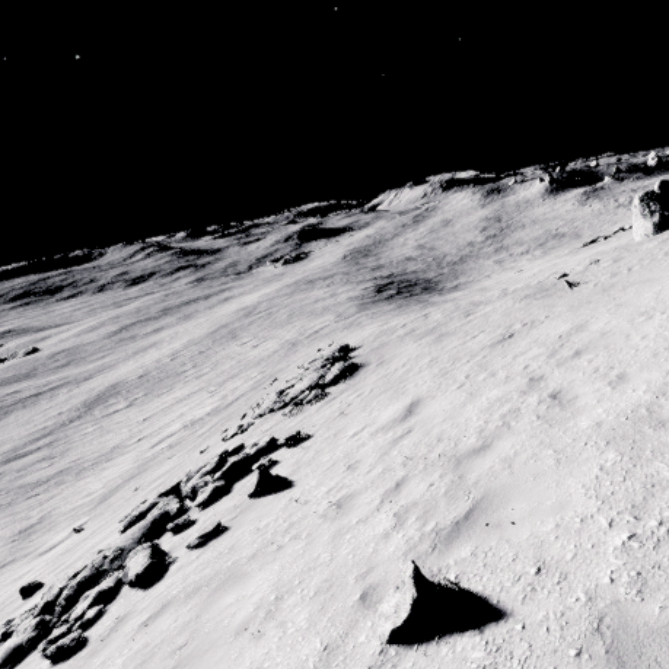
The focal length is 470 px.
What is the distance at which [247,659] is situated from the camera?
568 cm

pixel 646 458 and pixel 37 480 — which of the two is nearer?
pixel 646 458

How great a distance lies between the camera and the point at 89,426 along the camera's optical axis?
36.3 meters

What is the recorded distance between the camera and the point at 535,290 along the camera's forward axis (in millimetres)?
20918

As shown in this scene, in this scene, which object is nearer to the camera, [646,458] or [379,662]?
[379,662]

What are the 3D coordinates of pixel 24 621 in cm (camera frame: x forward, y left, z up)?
(1222, 709, -662)

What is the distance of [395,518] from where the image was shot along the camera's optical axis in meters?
6.84

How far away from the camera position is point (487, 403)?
928cm

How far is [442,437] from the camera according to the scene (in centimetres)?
868

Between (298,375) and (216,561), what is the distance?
13.9 m

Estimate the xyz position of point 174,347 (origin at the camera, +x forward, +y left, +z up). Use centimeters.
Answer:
(5560, 1778, -135)

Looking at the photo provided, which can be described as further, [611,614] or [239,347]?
[239,347]

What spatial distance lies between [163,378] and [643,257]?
37978 mm

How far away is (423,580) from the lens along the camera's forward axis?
15.3ft

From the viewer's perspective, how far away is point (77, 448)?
32.0m

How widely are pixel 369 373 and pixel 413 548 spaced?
11.7m

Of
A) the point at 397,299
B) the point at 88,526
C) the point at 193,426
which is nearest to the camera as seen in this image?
the point at 88,526

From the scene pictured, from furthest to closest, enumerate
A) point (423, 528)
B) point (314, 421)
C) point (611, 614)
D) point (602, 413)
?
point (314, 421) → point (602, 413) → point (423, 528) → point (611, 614)

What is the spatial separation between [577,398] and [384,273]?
6542 cm

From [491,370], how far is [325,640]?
301 inches

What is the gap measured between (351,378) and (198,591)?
10978 mm

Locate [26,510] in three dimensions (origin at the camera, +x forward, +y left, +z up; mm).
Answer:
(24925, 14544, -8383)

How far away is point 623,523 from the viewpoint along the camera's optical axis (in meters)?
4.43
